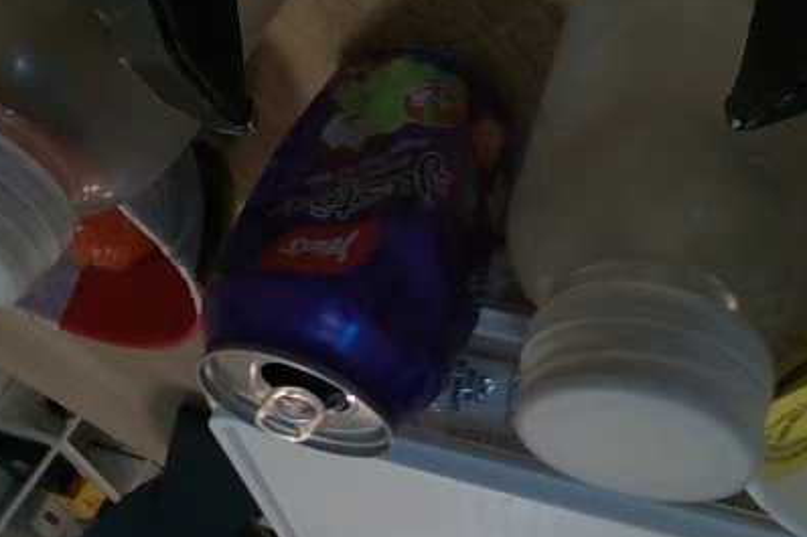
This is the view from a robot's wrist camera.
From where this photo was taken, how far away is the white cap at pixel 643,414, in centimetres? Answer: It's 11 centimetres away.
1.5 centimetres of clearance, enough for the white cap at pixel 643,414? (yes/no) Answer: No
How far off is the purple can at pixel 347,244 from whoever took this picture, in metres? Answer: About 0.18 metres.
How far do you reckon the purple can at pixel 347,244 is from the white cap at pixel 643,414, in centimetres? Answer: roughly 9 centimetres
